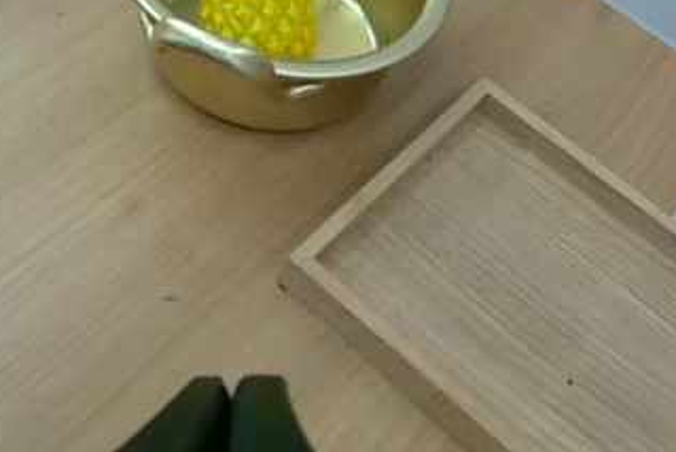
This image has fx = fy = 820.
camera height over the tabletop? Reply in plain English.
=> The camera is at 13.1 in.
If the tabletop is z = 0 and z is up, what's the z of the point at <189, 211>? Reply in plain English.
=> It's 0.0 in up.
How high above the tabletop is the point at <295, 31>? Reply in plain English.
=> Its height is 1.9 in.
